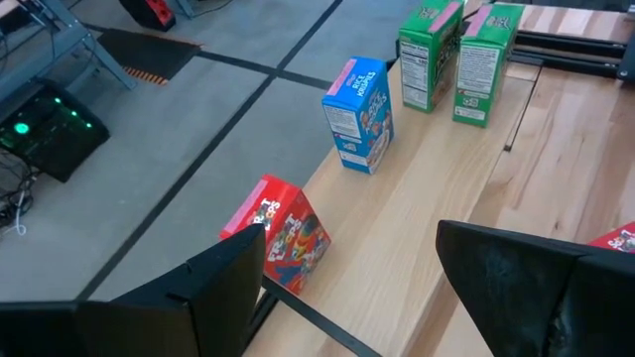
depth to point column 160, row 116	229.9 cm
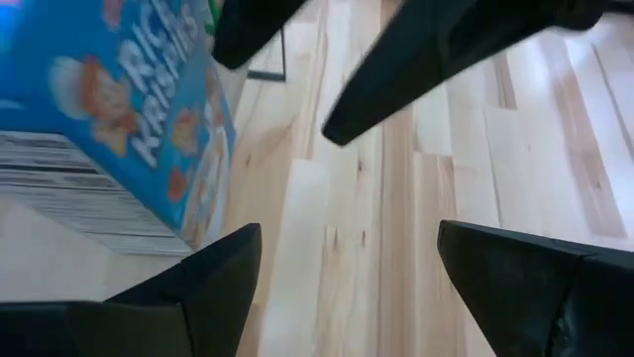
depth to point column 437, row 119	38.6 cm
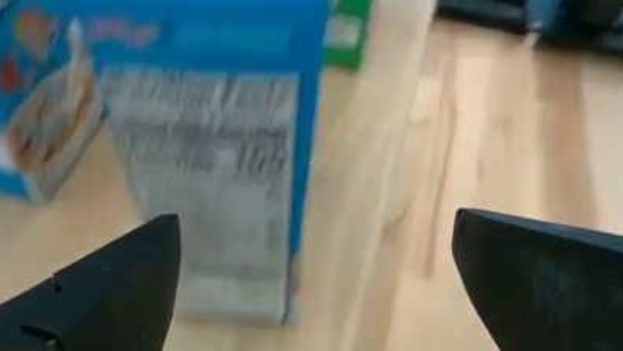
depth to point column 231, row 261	13.8 cm
